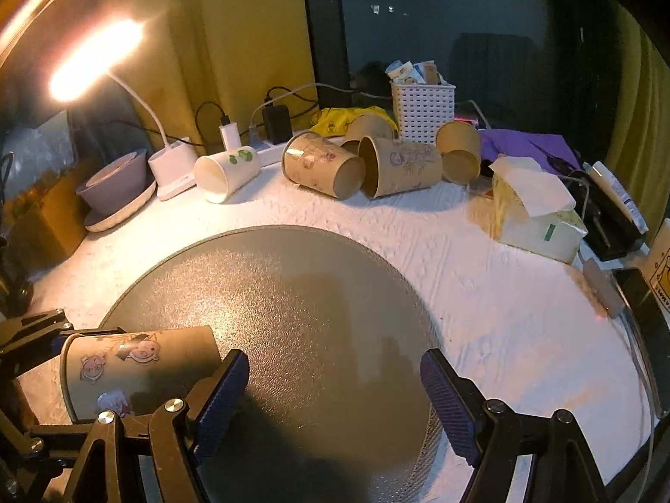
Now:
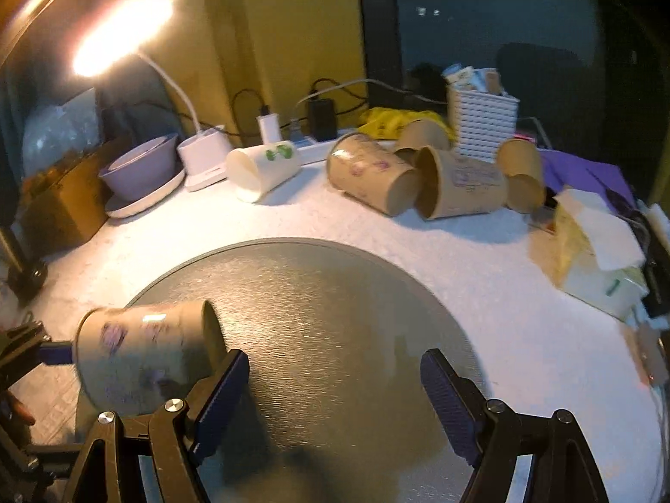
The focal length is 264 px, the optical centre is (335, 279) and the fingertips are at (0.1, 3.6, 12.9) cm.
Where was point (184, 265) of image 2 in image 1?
[164, 261]
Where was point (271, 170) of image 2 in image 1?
[235, 172]
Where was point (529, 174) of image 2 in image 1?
[464, 149]
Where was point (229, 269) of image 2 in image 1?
[204, 261]
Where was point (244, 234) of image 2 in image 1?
[215, 229]
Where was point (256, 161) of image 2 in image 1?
[222, 164]
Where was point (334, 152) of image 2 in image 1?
[287, 150]
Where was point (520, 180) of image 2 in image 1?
[457, 155]
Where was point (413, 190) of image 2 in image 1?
[360, 176]
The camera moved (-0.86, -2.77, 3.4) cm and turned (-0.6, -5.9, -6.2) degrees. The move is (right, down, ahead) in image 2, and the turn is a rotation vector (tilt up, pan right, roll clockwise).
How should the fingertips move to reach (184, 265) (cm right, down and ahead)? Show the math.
Same point in image 1: (164, 261)
Lens distortion: too large to triangulate
Depth ≈ 23.5 cm
Right of the camera ≈ -15.2 cm
Down from the camera ≈ -1.4 cm
From the fingertips = (right, down, depth) - fingertips = (-15.2, -1.4, 23.5) - (0.1, 3.6, 12.9) = (-15.3, -5.0, 10.6) cm
Between the fingers? no
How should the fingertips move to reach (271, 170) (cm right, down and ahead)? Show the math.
Same point in image 1: (235, 172)
Lens distortion: too large to triangulate
Depth ≈ 28.7 cm
Right of the camera ≈ -7.5 cm
Down from the camera ≈ -12.9 cm
From the fingertips = (right, down, depth) - fingertips = (-7.5, -12.9, 28.7) - (0.1, 3.6, 12.9) = (-7.6, -16.5, 15.8) cm
Between the fingers? no
